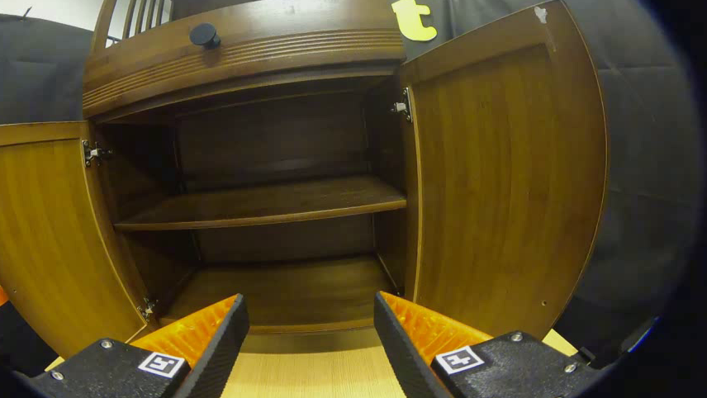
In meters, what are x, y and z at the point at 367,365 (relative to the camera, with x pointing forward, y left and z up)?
(0.427, -0.046, -0.374)

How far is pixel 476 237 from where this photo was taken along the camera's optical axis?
10.05 inches

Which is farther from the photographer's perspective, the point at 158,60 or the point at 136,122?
the point at 136,122

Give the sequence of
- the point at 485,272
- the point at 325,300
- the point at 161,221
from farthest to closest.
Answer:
1. the point at 325,300
2. the point at 161,221
3. the point at 485,272

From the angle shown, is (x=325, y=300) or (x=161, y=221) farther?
(x=325, y=300)

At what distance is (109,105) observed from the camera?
0.836 ft

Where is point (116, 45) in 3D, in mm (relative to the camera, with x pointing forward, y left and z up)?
(226, 380, 288)

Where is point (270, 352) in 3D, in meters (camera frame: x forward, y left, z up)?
(0.463, 0.161, -0.387)

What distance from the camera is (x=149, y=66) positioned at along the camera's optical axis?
0.251 m

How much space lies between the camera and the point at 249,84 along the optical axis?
0.960ft

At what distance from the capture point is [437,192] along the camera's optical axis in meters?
0.323

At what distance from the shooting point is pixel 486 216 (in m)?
0.237

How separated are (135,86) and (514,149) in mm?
480

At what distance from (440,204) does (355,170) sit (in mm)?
416

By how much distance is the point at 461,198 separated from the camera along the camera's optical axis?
27.4 cm

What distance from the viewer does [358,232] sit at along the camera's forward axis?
771 mm

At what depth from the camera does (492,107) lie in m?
0.193

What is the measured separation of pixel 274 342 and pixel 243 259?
1.154ft

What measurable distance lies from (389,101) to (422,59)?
0.147 meters

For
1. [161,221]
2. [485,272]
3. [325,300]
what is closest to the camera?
[485,272]

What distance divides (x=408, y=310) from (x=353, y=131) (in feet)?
2.046

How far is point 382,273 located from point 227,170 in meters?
0.521

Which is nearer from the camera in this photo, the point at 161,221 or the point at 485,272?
the point at 485,272
